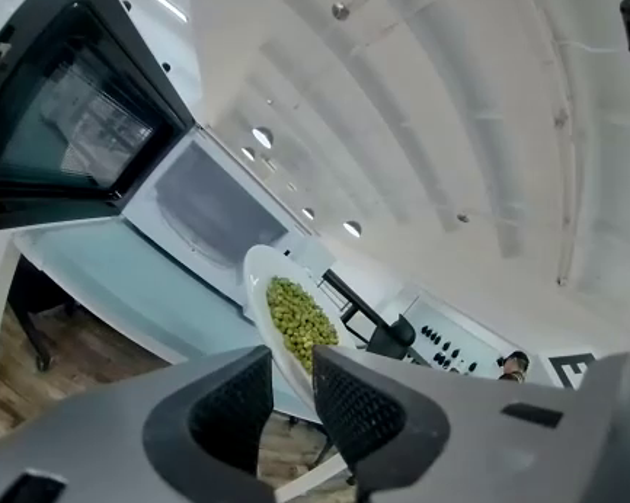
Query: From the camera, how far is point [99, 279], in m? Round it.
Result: Relative to the camera, point [99, 279] sits at a depth of 0.22 m.
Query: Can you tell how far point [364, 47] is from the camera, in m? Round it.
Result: Judging by eye, point [364, 47] is 2.40 m from the camera.
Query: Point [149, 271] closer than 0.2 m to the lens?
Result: no
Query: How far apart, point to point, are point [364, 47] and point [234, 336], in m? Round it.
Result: The vector from point [364, 47] to point [234, 336] has a length of 3.77 m.
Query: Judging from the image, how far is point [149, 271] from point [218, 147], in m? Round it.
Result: The distance separating point [149, 271] and point [218, 147] is roughly 0.27 m.
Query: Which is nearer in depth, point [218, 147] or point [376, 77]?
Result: In this photo, of point [218, 147] and point [376, 77], the one closer to the camera is point [218, 147].
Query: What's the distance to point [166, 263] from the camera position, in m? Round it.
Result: The camera is separated from point [166, 263] by 0.40 m.
